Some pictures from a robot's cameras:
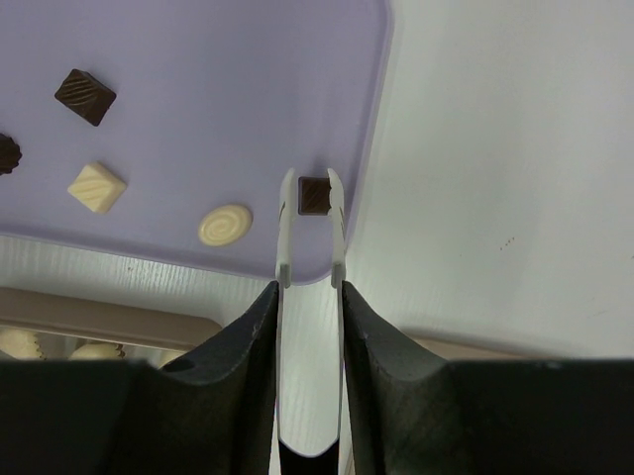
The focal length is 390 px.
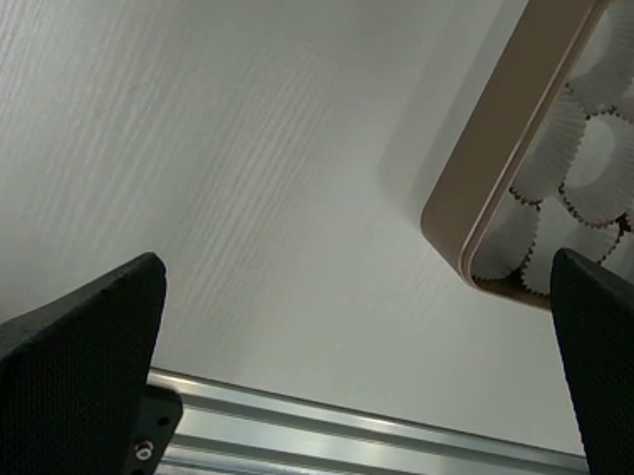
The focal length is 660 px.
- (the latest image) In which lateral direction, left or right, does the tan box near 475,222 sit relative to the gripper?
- right
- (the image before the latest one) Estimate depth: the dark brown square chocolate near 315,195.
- around 26.9cm
